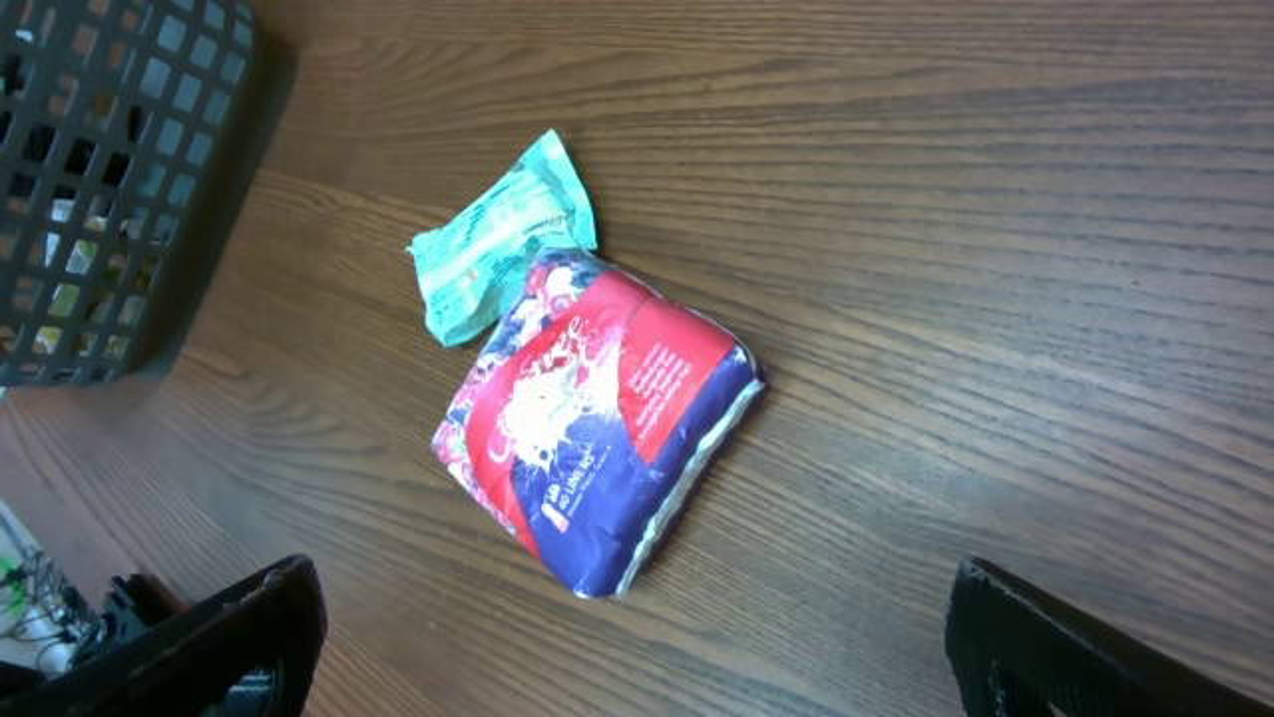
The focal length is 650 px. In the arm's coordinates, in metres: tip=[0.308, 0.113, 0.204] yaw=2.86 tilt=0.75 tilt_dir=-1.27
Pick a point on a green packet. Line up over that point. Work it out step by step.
Green packet: at (532, 212)
Spot straight below the gripper: (857, 514)
Gap right in the image ≈ -0.159 m
Gap up in the image ≈ 0.159 m
Image right, in the arm's axes = (cos(yaw), sin(yaw)) = (cos(2.86), sin(2.86)) = (-0.961, 0.278)
Image up, in the arm's axes = (-sin(yaw), cos(yaw)) = (-0.278, -0.961)
Move = gap right × image right + gap up × image up = -0.159 × (-0.961, 0.278) + 0.159 × (-0.278, -0.961) = (0.109, -0.197) m
New position = tip + move = (0.308, 0.113) + (0.109, -0.197) = (0.417, -0.084) m
Distance to move = √(0.109² + (-0.197)²) = 0.225 m
Already lined up (within 0.02 m)? 0.225 ≥ 0.02, so no
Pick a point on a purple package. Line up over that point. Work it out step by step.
Purple package: at (612, 387)
Spot straight below the gripper: (857, 514)
Gap right in the image ≈ -0.093 m
Gap up in the image ≈ 0.054 m
Image right, in the arm's axes = (cos(yaw), sin(yaw)) = (cos(2.86), sin(2.86)) = (-0.961, 0.278)
Image up, in the arm's axes = (-sin(yaw), cos(yaw)) = (-0.278, -0.961)
Move = gap right × image right + gap up × image up = -0.093 × (-0.961, 0.278) + 0.054 × (-0.278, -0.961) = (0.074, -0.078) m
New position = tip + move = (0.308, 0.113) + (0.074, -0.078) = (0.382, 0.035) m
Distance to move = √(0.074² + (-0.078)²) = 0.108 m
Already lined up (within 0.02 m)? 0.108 ≥ 0.02, so no
